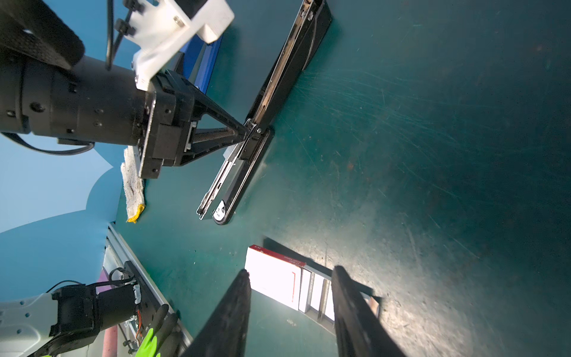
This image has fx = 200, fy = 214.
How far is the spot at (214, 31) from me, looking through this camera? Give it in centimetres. 15.2 centimetres or so.
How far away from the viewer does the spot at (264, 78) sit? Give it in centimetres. Approximately 27.0 centimetres.
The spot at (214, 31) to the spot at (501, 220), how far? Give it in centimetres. Somewhere around 23.1 centimetres.
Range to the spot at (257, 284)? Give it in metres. It's about 0.215 metres away.
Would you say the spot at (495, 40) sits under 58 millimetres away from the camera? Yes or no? no
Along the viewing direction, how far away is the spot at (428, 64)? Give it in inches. I'd say 6.2 inches.
